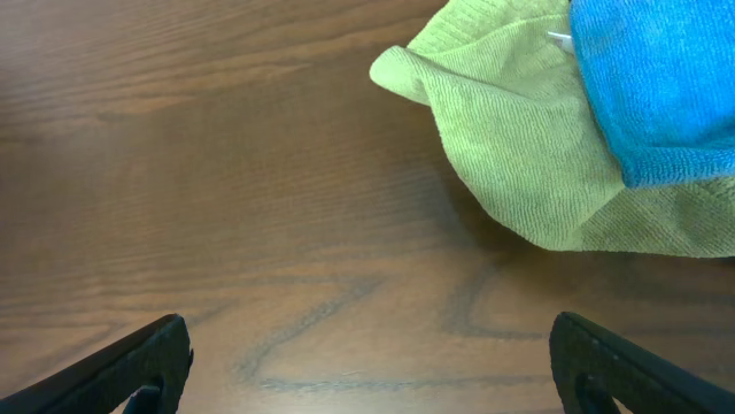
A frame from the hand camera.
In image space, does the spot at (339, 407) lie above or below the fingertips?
Below
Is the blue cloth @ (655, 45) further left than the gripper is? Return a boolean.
False
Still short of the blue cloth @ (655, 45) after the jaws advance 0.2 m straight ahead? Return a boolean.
False
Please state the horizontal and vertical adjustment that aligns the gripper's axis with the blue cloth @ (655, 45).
Right: 0.152 m and up: 0.067 m
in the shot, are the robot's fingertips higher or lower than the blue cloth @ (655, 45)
Lower
